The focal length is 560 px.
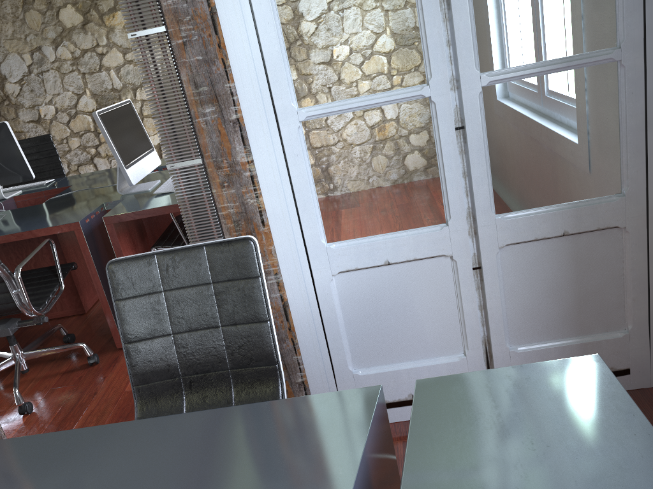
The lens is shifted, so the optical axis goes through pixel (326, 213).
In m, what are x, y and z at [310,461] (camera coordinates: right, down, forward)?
(-0.03, 0.46, 1.05)

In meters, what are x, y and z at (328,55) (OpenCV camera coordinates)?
(0.01, -0.47, 1.66)

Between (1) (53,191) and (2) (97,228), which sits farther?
(1) (53,191)

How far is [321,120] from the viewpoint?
5.66 ft

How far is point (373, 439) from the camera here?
1.12 m

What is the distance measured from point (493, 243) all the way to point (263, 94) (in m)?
0.87

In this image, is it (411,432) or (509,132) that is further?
(509,132)

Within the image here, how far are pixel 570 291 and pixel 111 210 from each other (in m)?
2.15

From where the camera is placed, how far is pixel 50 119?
15.6 ft

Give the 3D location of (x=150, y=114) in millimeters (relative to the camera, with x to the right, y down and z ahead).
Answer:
(-1469, -821, 4721)

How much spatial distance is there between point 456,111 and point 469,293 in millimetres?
606

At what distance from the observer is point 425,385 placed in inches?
46.9

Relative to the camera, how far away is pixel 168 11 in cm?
162

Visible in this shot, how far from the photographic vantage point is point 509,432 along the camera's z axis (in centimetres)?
102

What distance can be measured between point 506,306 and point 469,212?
1.20ft

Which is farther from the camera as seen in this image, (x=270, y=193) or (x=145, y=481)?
(x=270, y=193)

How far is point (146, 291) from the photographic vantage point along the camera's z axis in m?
1.55

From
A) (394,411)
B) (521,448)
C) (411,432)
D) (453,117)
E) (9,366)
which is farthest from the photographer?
(9,366)

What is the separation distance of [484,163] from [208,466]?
1.16 meters

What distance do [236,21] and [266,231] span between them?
647 millimetres

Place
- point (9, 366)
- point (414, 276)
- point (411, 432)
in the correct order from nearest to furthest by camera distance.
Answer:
1. point (411, 432)
2. point (414, 276)
3. point (9, 366)

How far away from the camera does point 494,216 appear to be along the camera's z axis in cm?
179

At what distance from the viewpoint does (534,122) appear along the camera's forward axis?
1.71m
